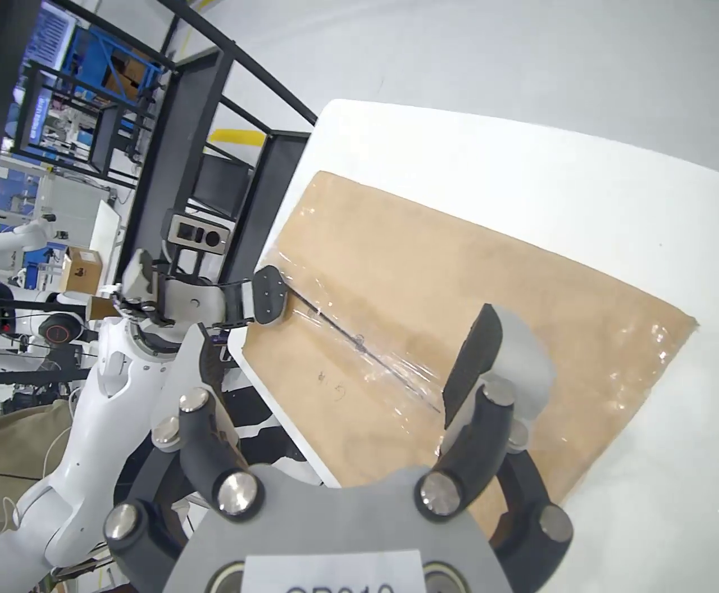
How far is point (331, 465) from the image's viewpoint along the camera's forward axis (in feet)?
0.787

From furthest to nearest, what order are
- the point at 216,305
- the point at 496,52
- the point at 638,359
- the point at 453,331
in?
1. the point at 496,52
2. the point at 216,305
3. the point at 453,331
4. the point at 638,359

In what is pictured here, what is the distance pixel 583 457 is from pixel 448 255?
0.139 m

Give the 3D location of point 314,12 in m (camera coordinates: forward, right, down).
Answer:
(1.558, -0.219, -1.771)

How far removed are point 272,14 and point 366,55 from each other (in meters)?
1.249

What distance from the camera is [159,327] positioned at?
9.57 inches

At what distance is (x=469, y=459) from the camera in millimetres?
62

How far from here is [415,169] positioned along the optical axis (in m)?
0.215

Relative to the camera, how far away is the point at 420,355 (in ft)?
0.644

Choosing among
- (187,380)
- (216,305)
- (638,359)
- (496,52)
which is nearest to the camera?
(187,380)

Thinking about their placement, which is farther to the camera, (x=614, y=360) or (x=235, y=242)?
(x=235, y=242)

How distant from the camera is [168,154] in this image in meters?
0.646

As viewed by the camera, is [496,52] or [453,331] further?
[496,52]

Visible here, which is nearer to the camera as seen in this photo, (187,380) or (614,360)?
(187,380)

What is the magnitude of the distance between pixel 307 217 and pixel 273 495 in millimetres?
261

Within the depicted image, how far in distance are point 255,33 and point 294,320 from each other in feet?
8.822

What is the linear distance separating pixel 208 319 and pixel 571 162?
310 millimetres

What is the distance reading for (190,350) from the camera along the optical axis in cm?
10.0

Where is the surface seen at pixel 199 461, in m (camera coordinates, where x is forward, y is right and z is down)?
(0.064, -0.036, 0.039)

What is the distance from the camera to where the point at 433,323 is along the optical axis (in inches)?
7.63

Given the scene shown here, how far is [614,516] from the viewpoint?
129 millimetres

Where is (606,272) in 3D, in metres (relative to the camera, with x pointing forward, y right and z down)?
(0.141, 0.141, -0.013)

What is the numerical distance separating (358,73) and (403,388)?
5.247 ft
